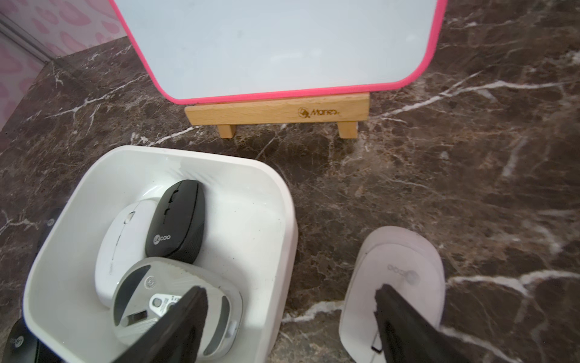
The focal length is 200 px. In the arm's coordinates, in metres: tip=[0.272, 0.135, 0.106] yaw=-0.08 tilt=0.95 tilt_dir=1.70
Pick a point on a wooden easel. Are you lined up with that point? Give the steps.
Wooden easel: pixel (341, 109)
Going straight down, the gripper lands at: (319, 294)
Gap right in the image ≈ 0.036 m
Gap up in the image ≈ 0.133 m
Image right, in the arm's axes = (cos(yaw), sin(yaw)) = (cos(-0.08), sin(-0.08)) = (0.997, -0.080)
Image up, in the arm's axes = (-sin(yaw), cos(yaw)) = (0.080, 0.997)
Move = gap right × image right + gap up × image up = 0.036 × (0.997, -0.080) + 0.133 × (0.080, 0.997) = (0.047, 0.130) m
Target = tip + move = (0.272, 0.135) + (0.047, 0.130) = (0.319, 0.265) m
Distance to move = √(0.047² + 0.130²) = 0.138 m
Lined up (within 0.02 m)? 0.138 ≥ 0.02, so no
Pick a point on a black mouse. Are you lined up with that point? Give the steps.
Black mouse: pixel (178, 222)
Going straight down, the gripper lands at: (319, 294)
Gap right in the image ≈ -0.137 m
Gap up in the image ≈ 0.060 m
Image right, in the arm's axes = (cos(yaw), sin(yaw)) = (cos(-0.08), sin(-0.08)) = (0.997, -0.080)
Image up, in the arm's axes = (-sin(yaw), cos(yaw)) = (0.080, 0.997)
Move = gap right × image right + gap up × image up = -0.137 × (0.997, -0.080) + 0.060 × (0.080, 0.997) = (-0.132, 0.071) m
Target = tip + move = (0.272, 0.135) + (-0.132, 0.071) = (0.140, 0.206) m
Distance to move = √((-0.132)² + 0.071²) = 0.150 m
Lined up (within 0.02 m)? 0.150 ≥ 0.02, so no
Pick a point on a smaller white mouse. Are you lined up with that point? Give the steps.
Smaller white mouse: pixel (121, 251)
Going straight down, the gripper lands at: (319, 294)
Gap right in the image ≈ -0.199 m
Gap up in the image ≈ 0.035 m
Image right, in the arm's axes = (cos(yaw), sin(yaw)) = (cos(-0.08), sin(-0.08)) = (0.997, -0.080)
Image up, in the arm's axes = (-sin(yaw), cos(yaw)) = (0.080, 0.997)
Move = gap right × image right + gap up × image up = -0.199 × (0.997, -0.080) + 0.035 × (0.080, 0.997) = (-0.196, 0.051) m
Target = tip + move = (0.272, 0.135) + (-0.196, 0.051) = (0.076, 0.186) m
Distance to move = √((-0.196)² + 0.051²) = 0.203 m
Lined up (within 0.02 m)? 0.203 ≥ 0.02, so no
